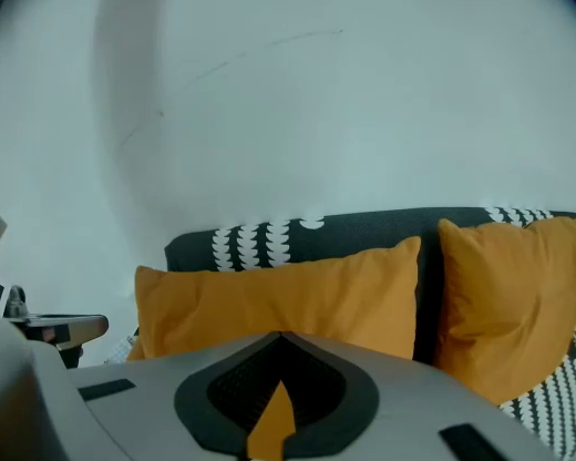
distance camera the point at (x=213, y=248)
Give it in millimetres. 339 mm or so.
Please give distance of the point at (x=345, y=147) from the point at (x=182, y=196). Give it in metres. Around 0.339 m.
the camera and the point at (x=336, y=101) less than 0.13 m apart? no
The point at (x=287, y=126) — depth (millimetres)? Around 232 mm.
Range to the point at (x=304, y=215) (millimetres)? Looks like 316 mm.
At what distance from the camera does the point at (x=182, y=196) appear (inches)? 13.2 in from the camera.
